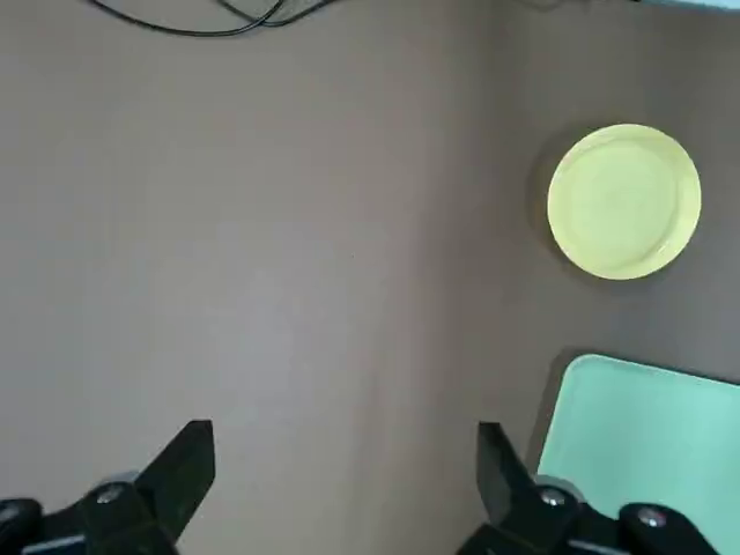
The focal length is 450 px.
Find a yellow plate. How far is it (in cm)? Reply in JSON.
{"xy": [626, 190], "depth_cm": 55.2}
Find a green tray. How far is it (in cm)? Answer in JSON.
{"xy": [641, 433], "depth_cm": 57.9}
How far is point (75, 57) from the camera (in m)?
0.545
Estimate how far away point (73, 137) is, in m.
0.553
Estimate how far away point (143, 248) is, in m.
0.564
